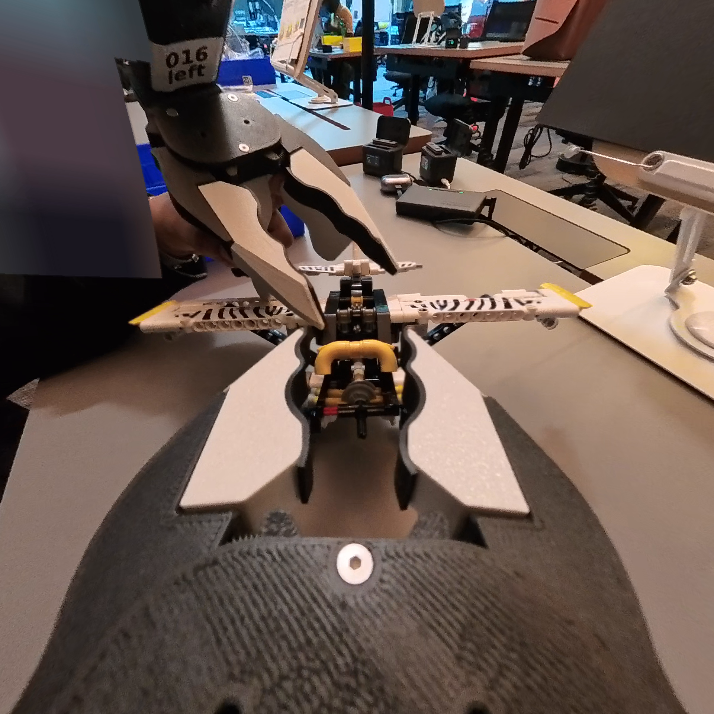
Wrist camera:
Input: I'd like the distance from the camera to the spot at pixel column 535, row 271. Report lengths in millimeters. Reply in plain English.
Output: The spot at pixel column 535, row 271 sits about 378 millimetres away.
Input: How far from the camera would you say the spot at pixel column 668, row 270 is (millimeters)? Reply in plain English.
Output: 364 millimetres from the camera.
Input: Tell me how far into the scene the spot at pixel column 456, row 137 sits, measured from the camera. Report lengths in millimeters. Reply in plain English.
Output: Approximately 563 millimetres.
Input: If you measured from the camera, would the spot at pixel column 484, row 44 or the spot at pixel column 346, row 456 be closer? Reply in plain English.
Output: It looks like the spot at pixel column 346, row 456 is nearer.
Input: Estimate how far from the lens the spot at pixel column 320, row 96 is. Report lengths in millimeters. Reply in plain English.
Output: I'd say 1074 millimetres.
Input: dist the spot at pixel column 535, row 271 to the spot at pixel column 320, row 96 (millimeters)? Reply in plain English.
Output: Somewhere around 1137 millimetres.
